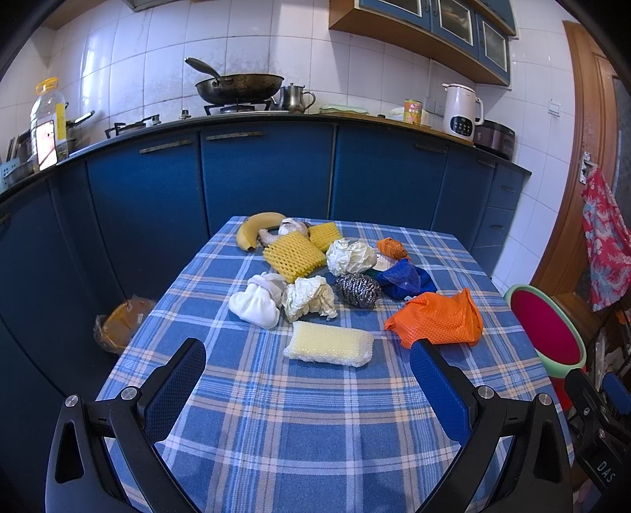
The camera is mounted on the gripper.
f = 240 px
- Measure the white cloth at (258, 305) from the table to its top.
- 4.3 cm
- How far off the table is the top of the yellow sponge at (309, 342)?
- 2.1 cm
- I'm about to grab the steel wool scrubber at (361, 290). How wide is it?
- 4.1 cm
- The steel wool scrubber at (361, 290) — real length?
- 6.1 cm
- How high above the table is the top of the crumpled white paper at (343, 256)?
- 6.2 cm
